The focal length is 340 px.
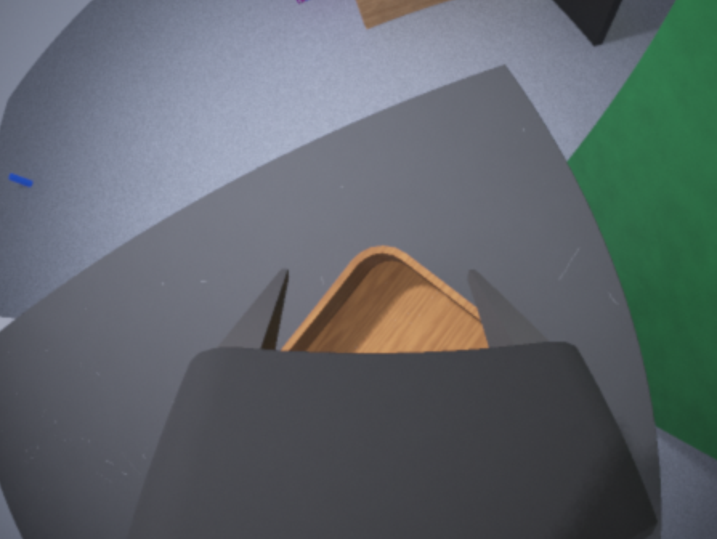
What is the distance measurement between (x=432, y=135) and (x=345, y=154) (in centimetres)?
7.8

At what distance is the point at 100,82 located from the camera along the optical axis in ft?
5.847

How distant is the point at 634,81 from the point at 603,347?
43.8 centimetres

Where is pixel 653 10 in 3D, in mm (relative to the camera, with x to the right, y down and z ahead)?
(1586, -1278, 915)

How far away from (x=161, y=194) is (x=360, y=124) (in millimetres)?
1512

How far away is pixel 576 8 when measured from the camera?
0.950 m

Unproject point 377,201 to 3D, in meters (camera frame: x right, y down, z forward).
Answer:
(0.016, -0.056, 0.277)

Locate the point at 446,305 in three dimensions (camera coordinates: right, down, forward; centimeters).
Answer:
(6.7, 2.8, 25.3)

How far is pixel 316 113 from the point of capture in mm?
1273

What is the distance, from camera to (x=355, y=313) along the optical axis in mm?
269

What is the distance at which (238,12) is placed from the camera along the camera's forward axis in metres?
1.484

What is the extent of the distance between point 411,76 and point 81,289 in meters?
1.301

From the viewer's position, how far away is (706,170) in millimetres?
281

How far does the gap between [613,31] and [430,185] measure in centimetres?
167.4

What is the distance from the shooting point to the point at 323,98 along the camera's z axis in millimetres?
1274

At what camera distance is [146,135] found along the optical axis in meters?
1.523

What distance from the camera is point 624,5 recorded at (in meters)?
0.963

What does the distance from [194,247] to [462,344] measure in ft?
0.869
